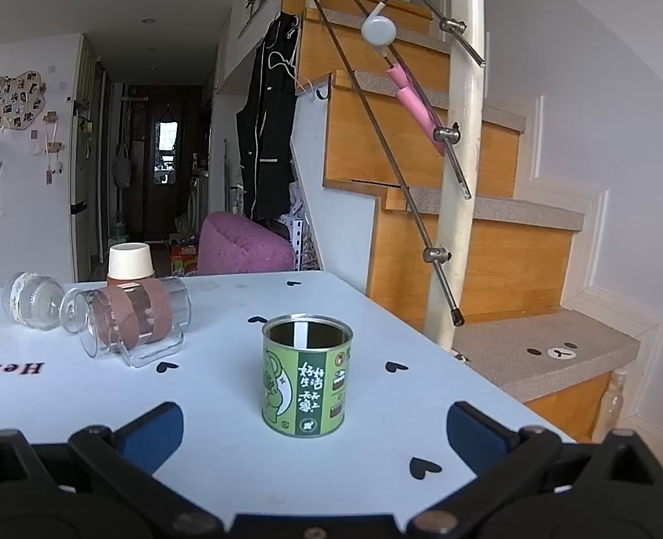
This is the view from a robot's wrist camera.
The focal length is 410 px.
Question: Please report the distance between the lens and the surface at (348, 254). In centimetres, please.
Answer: approx. 77.9 centimeters

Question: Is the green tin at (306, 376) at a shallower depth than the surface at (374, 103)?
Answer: yes

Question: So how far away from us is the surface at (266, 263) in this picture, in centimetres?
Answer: approx. 99.8 centimeters

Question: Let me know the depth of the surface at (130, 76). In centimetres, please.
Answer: approx. 358.5 centimeters

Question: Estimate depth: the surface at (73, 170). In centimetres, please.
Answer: approx. 243.7 centimeters

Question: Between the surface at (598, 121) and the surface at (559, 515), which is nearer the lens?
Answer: the surface at (559, 515)

